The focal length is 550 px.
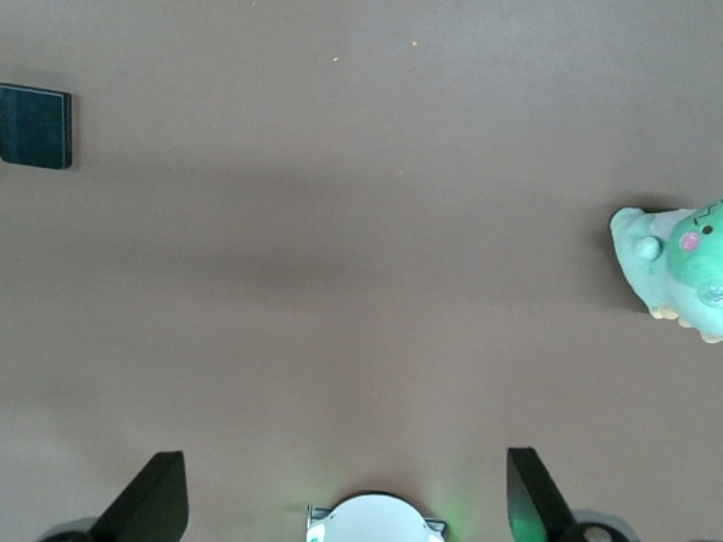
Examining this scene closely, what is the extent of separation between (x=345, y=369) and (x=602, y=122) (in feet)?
1.35

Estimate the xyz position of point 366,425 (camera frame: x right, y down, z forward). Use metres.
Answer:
(0.007, 0.199, 0.707)

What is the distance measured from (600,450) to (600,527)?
2.213ft

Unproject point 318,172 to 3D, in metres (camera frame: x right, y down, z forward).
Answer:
(-0.047, -0.109, 0.607)

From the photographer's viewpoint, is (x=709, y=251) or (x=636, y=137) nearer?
(x=709, y=251)

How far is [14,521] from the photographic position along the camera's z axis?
79.1 centimetres

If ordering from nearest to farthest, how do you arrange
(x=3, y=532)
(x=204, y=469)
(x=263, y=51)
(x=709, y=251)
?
(x=709, y=251), (x=263, y=51), (x=204, y=469), (x=3, y=532)

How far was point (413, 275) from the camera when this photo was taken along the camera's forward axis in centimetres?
63.8

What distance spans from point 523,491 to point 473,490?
65.5 centimetres

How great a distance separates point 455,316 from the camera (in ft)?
2.14

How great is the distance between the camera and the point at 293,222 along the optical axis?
0.63 metres

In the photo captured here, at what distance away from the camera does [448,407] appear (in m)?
0.69

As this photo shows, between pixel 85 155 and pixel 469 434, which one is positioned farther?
pixel 469 434

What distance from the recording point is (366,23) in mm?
554

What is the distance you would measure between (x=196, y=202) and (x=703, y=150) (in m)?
0.56

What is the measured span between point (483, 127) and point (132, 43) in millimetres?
381

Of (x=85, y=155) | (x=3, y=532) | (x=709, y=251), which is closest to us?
(x=709, y=251)

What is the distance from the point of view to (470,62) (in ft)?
1.84

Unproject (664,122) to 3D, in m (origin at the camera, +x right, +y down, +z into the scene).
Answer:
(0.324, -0.160, 0.565)

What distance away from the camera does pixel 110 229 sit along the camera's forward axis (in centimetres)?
64.2

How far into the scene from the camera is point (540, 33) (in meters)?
0.55

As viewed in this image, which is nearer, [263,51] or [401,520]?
[263,51]

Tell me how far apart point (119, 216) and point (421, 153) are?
1.158 ft
